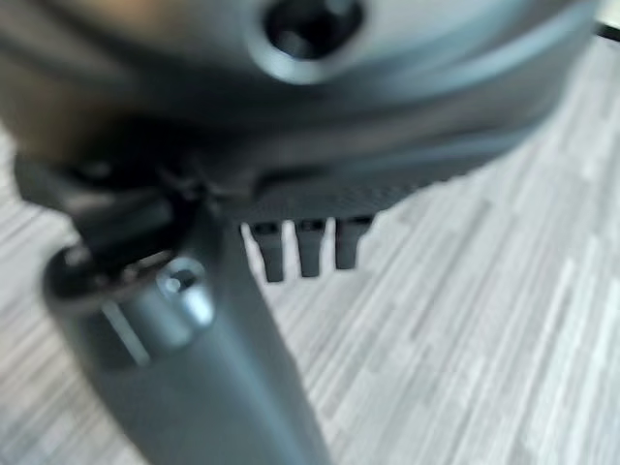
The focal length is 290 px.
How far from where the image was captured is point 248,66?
0.041m

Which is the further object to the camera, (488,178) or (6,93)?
(488,178)

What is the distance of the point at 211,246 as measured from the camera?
0.060 metres

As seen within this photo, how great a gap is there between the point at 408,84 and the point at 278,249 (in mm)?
76

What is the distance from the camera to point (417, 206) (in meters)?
0.651

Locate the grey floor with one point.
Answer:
(465, 291)

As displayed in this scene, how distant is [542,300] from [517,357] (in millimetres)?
127

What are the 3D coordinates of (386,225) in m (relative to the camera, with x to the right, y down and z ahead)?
(0.168, -0.038, 0.638)

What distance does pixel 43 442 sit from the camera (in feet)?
1.467

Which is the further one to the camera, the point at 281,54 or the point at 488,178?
the point at 488,178

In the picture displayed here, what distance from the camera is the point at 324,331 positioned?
560 millimetres

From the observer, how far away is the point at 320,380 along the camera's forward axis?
52.8 centimetres

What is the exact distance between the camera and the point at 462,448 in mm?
477

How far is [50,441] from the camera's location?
1.492 ft

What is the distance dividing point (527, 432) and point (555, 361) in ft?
0.443

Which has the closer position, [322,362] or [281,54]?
[281,54]

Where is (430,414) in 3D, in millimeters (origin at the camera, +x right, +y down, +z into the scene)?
(206, 292, 498)

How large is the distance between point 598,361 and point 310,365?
20.35 inches
